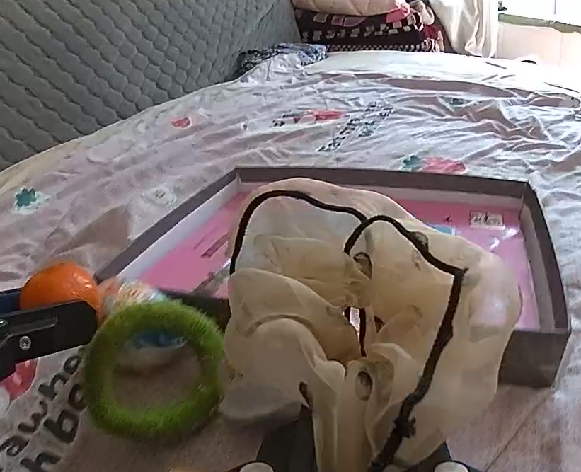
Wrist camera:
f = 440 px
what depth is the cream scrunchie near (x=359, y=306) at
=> about 0.101 meters
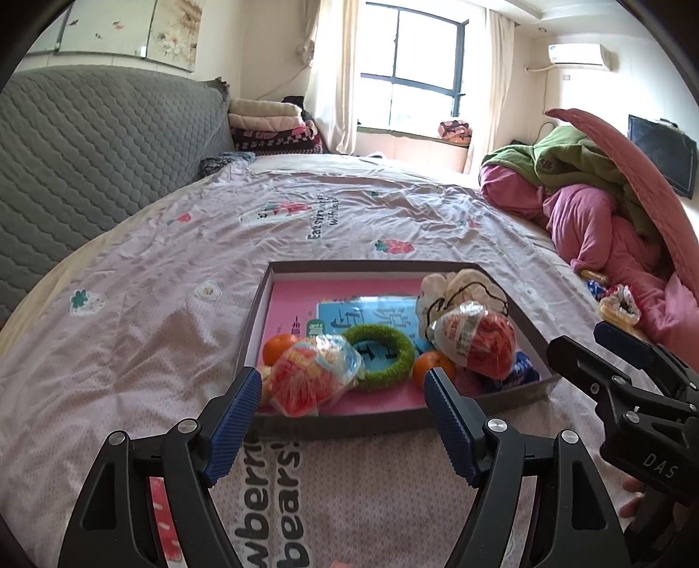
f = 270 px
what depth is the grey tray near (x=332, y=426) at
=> about 0.173 meters
